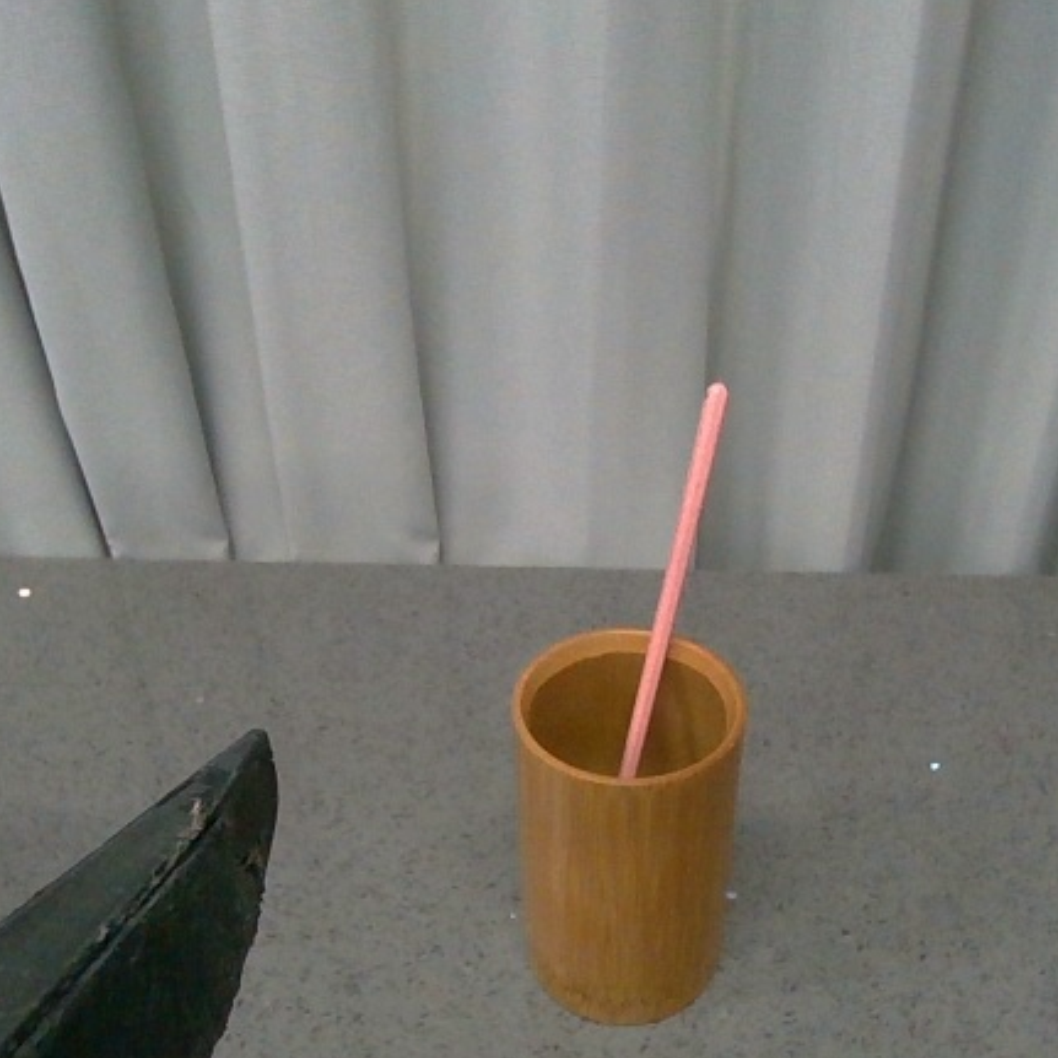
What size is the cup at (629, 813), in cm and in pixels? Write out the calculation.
Actual span ≈ 14.9 cm
Opposite edges: (629, 629), (629, 1022)
Span in the image = 1022 - 629 = 393 px
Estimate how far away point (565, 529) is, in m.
0.642
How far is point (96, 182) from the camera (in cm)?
51.9
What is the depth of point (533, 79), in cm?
50.8
